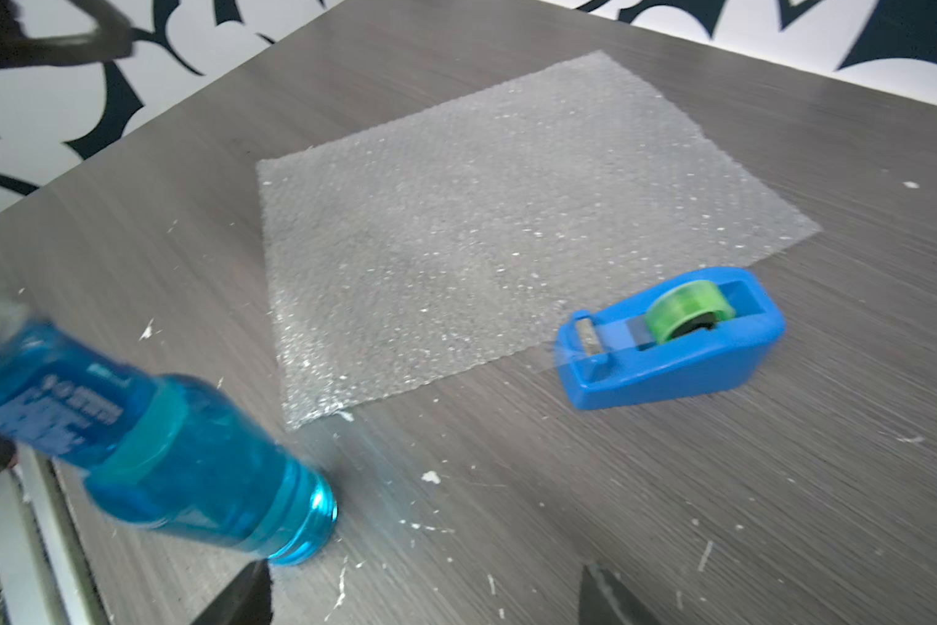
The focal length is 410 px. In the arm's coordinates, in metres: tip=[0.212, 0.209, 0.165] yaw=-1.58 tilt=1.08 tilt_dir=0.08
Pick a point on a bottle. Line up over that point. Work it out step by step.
Bottle: pixel (148, 451)
Spot straight below the gripper: (482, 621)
Gap right in the picture ~ -0.097 m
Gap up in the picture ~ 0.037 m
Picture right, in the arm's axes = (cos(yaw), sin(yaw)) = (cos(-1.58), sin(-1.58)) = (-0.009, -1.000)
Picture up, in the arm's axes = (-sin(yaw), cos(yaw)) = (1.000, -0.009)
Move = gap right * picture right + gap up * picture up = -0.097 * (-0.009, -1.000) + 0.037 * (1.000, -0.009) = (0.038, 0.097) m
Goal = tip + move = (0.212, 0.209) + (0.038, 0.097) = (0.250, 0.306) m
Distance to move = sqrt(0.038**2 + 0.097**2) = 0.104 m
Lined up before the move (within 0.02 m)? 0.104 >= 0.02, so no
